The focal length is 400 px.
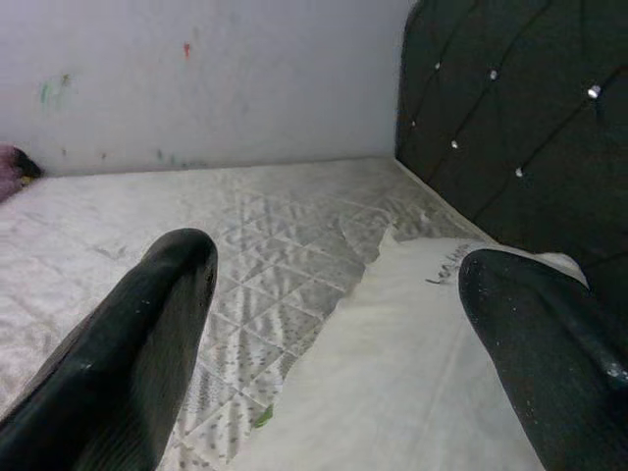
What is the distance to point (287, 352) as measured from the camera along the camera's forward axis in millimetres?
620

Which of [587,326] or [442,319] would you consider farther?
[442,319]

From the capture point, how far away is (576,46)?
64.2 cm

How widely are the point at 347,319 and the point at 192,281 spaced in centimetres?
41.3

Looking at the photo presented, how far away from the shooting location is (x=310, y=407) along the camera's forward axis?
0.372 meters

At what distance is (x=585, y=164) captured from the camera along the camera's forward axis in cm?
64.5

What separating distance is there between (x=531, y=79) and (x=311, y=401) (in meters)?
0.712

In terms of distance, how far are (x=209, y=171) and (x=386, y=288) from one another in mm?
1002

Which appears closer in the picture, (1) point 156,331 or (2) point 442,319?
(1) point 156,331

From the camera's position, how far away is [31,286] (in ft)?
2.573

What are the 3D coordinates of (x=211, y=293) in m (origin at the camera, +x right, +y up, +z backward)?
(-0.027, -0.016, -0.104)

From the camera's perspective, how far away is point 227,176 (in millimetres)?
1319

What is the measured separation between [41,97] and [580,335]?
1.553 metres

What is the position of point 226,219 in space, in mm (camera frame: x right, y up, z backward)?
(-233, 37, -1035)

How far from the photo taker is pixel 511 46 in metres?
0.789

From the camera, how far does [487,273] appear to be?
0.301 ft

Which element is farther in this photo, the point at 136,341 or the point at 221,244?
the point at 221,244

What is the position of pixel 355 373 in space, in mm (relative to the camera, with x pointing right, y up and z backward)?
(39, -138, -391)

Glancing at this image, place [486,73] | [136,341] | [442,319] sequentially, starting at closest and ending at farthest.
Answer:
1. [136,341]
2. [442,319]
3. [486,73]

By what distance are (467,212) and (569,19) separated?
463 mm

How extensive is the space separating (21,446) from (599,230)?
0.761m

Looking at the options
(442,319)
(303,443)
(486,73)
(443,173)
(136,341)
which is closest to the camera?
(136,341)

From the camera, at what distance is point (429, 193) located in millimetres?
1169
